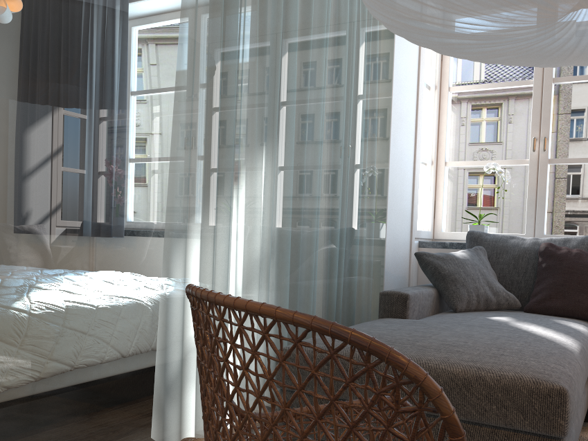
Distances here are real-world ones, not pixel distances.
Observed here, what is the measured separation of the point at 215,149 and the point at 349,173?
1.14m

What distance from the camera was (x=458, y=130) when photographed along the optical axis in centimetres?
6204

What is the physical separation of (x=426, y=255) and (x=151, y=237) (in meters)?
1.93

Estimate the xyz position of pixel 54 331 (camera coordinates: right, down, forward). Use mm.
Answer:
(-613, 284, 1553)

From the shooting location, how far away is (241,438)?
29.9 inches

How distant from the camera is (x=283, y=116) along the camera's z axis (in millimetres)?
2549

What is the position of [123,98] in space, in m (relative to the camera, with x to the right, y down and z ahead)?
(-0.48, -0.34, 1.77)

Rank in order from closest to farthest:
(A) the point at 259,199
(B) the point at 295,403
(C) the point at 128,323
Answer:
(C) the point at 128,323, (B) the point at 295,403, (A) the point at 259,199

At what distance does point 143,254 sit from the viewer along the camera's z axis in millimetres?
1835

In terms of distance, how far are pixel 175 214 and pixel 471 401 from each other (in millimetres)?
1082

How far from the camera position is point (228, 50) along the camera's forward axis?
2.21m

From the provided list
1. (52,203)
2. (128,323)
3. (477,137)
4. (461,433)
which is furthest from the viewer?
(477,137)

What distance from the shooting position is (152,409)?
187cm

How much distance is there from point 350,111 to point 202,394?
93.3 inches

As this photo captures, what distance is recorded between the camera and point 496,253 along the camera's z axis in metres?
3.57

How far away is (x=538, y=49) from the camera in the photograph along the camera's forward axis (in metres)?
2.07

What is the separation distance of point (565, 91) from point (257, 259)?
60.1 meters

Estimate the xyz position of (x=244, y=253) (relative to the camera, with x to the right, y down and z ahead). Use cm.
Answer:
(-19, 13, 231)

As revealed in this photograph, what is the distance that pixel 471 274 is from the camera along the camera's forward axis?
3.31 meters

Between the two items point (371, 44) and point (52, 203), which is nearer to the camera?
point (52, 203)

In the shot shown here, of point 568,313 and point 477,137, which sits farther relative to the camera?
point 477,137

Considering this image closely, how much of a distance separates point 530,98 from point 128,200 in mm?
61498

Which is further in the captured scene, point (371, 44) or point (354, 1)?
point (371, 44)
